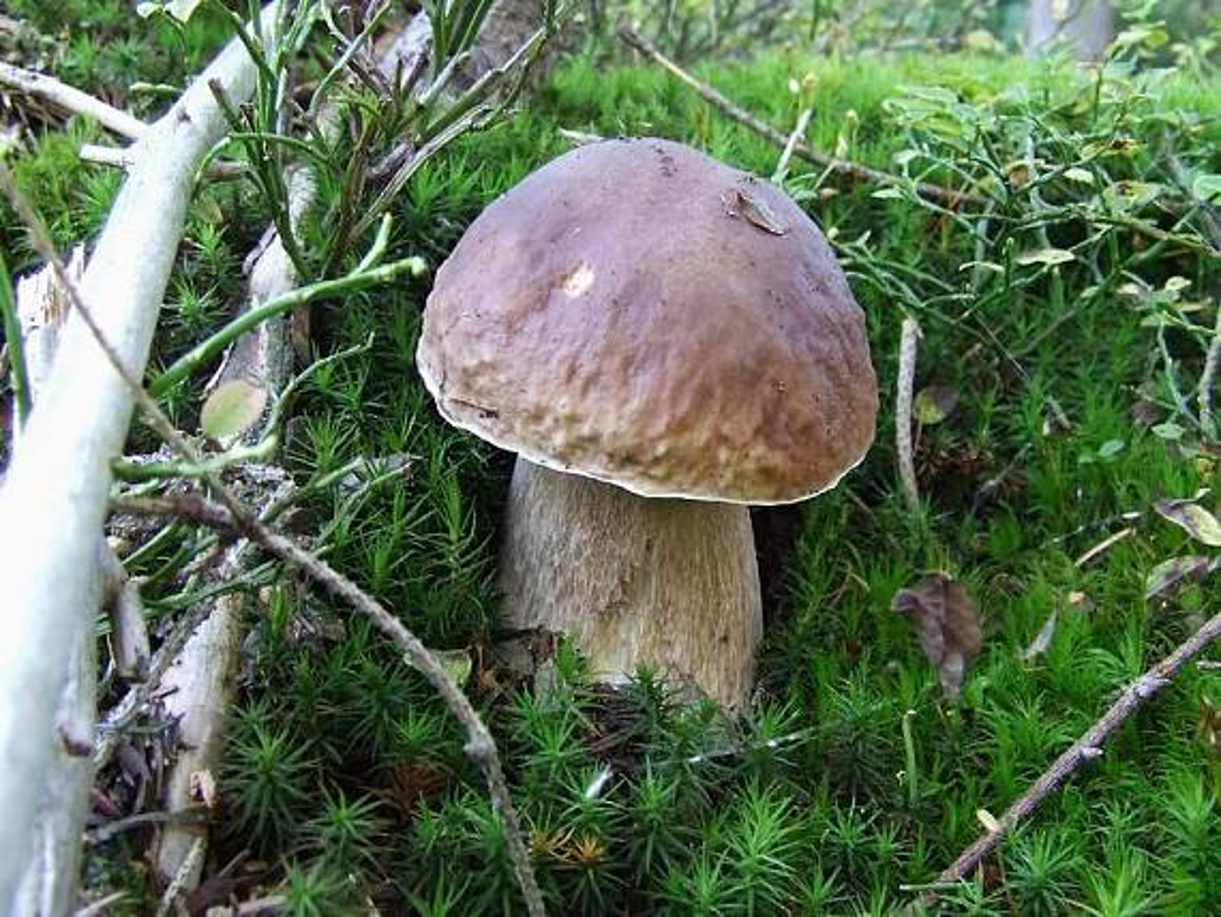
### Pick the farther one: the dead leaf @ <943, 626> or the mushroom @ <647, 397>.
The dead leaf.

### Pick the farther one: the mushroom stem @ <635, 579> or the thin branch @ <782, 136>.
The thin branch.

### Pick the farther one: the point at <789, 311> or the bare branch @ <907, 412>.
The bare branch @ <907, 412>.

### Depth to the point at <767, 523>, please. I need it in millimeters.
451mm.

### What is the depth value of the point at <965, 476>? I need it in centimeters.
47.0cm.

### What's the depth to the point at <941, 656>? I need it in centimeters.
40.4cm.

